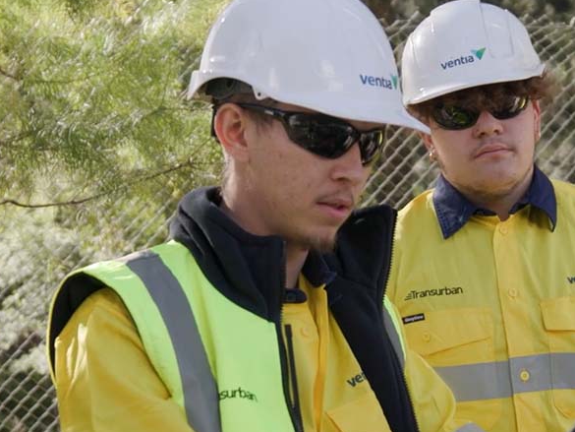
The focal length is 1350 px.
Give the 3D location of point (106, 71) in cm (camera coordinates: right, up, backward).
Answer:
(-66, 53, -497)

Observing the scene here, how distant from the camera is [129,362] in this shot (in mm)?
2393

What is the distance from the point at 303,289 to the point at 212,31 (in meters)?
0.57

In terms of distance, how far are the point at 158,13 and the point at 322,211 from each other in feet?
8.94

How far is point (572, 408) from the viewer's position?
139 inches

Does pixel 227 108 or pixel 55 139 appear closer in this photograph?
pixel 227 108

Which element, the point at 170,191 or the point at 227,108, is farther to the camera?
the point at 170,191

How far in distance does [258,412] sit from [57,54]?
2760mm

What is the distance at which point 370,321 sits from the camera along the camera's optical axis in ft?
9.37

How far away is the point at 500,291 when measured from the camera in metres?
3.63

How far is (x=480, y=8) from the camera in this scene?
396cm

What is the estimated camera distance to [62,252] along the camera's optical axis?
6.47m

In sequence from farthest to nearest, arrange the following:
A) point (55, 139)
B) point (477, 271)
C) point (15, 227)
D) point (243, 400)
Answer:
point (15, 227)
point (55, 139)
point (477, 271)
point (243, 400)

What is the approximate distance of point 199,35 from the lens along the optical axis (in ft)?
17.4

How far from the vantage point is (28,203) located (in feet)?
18.2

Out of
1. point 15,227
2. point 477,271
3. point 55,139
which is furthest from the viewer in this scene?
point 15,227

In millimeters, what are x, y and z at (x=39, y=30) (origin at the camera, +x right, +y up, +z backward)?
(-910, 680, -4996)

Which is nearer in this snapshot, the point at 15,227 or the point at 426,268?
the point at 426,268

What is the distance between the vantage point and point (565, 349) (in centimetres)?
357

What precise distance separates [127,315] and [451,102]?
160cm

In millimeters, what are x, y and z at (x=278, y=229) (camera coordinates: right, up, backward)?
(-18, -28, -2758)

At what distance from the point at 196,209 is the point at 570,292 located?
52.4 inches

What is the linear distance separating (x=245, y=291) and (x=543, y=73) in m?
1.70
